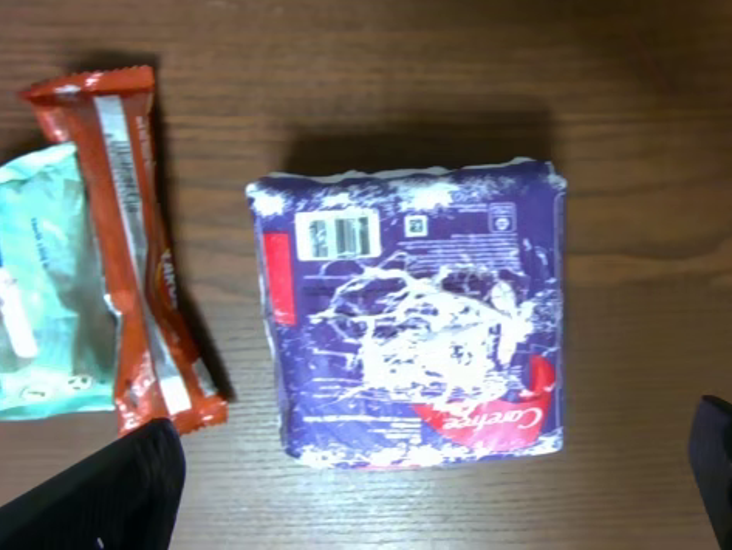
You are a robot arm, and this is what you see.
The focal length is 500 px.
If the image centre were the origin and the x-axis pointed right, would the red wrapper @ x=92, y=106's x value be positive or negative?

Negative

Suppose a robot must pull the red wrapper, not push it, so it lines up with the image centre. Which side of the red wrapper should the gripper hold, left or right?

Right

